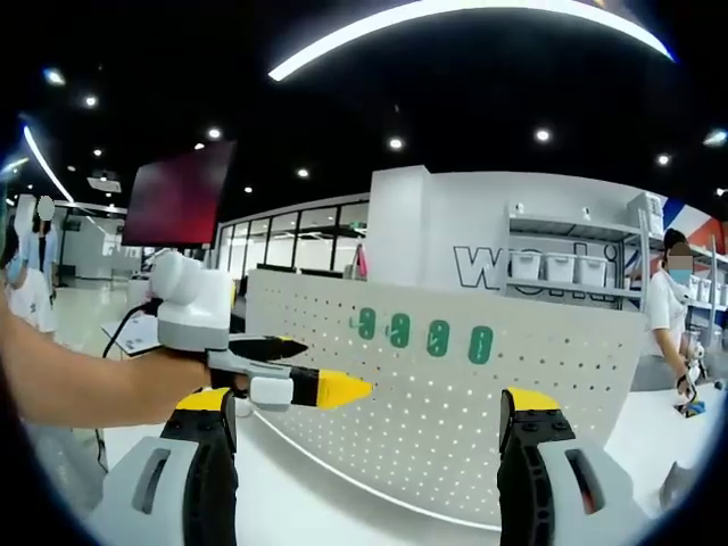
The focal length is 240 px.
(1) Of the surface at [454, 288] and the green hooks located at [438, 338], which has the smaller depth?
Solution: the green hooks located at [438, 338]
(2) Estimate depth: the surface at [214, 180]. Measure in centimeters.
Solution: 57.8 centimeters
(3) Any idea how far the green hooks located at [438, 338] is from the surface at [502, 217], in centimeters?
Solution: 262.0 centimeters
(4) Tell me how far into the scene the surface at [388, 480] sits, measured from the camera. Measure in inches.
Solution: 11.6 inches
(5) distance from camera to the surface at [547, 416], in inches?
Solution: 2.6 inches
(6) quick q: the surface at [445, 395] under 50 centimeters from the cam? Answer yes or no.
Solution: yes
